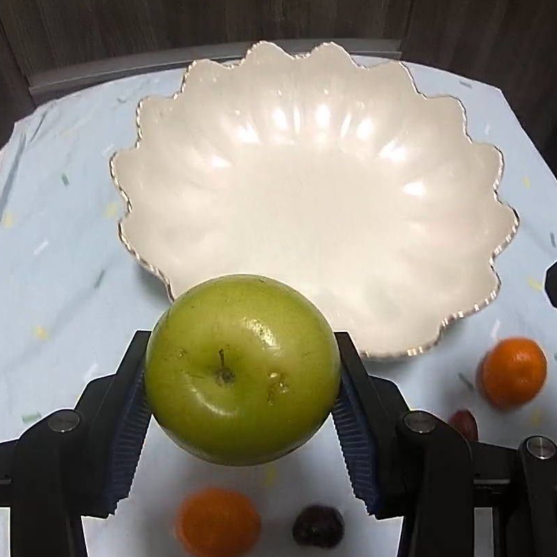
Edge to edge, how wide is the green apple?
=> 4.5 cm.
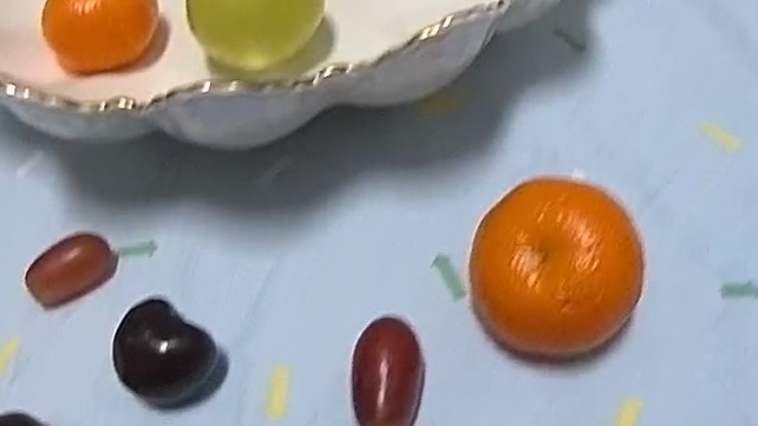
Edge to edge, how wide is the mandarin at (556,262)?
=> 4.6 cm.
